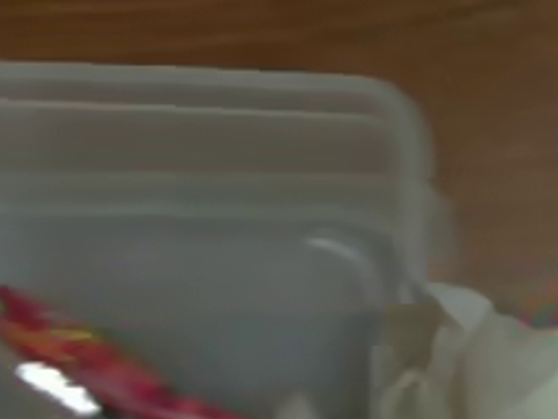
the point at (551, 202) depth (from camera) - 329 millimeters.
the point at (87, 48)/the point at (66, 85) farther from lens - The point at (87, 48).
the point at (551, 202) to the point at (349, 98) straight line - 123 millimeters.
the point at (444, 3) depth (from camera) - 368 millimeters.
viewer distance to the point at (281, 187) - 332 millimeters.
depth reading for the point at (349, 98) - 247 millimeters.
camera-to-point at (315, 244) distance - 343 millimeters.
